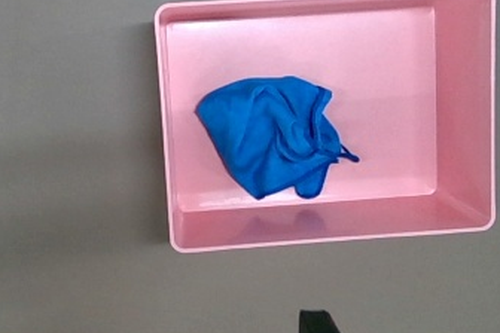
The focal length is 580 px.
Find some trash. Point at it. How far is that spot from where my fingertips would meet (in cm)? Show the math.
Where the fingertips would meet: at (129, 323), depth ~ 16.4 cm
Trash: at (271, 138), depth ~ 61.7 cm
Forward = object depth - fingertip depth = 61.7 - 16.4 = 45.3 cm
Right of the fingertips ~ 12.2 cm
Down from the fingertips ~ -3.3 cm
Straight-line distance = sqrt(forward**2 + right**2 + down**2) = sqrt(45.3**2 + 12.2**2 + (-3.3)**2) = 47.0 cm
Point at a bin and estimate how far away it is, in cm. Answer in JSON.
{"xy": [466, 113], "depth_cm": 59.5}
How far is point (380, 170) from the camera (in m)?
0.658
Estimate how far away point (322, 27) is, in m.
0.636
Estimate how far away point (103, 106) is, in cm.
64.7
